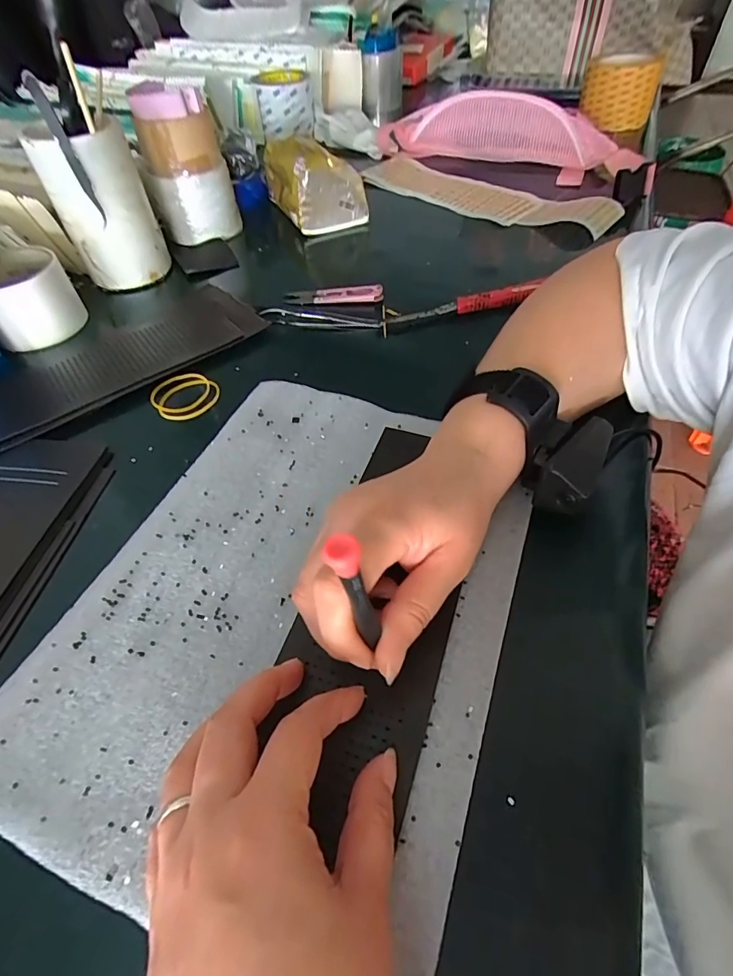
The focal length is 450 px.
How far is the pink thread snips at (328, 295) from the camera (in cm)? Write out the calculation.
Endpoints: (285, 300), (383, 293)
Physical span ~ 10.1 cm
Apparent span = sqrt((383 - 285)**2 + (300 - 293)**2) = 98 px
Distance from the camera = focal length * physical span / apparent span = 450 * 10.1 / 98 = 46.4 cm
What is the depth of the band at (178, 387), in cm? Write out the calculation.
Endpoints: (150, 396), (220, 396)
Physical span ~ 6.0 cm
Apparent span = 220 - 150 = 70 px
Distance from the camera = focal length * physical span / apparent span = 450 * 6.0 / 70 = 38.6 cm
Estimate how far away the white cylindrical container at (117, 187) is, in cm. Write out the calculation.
Endpoints: (47, 129), (109, 291)
Physical span ~ 17.8 cm
Apparent span = sqrt((109 - 47)**2 + (291 - 129)**2) = 173 px
Distance from the camera = focal length * physical span / apparent span = 450 * 17.8 / 173 = 46.3 cm
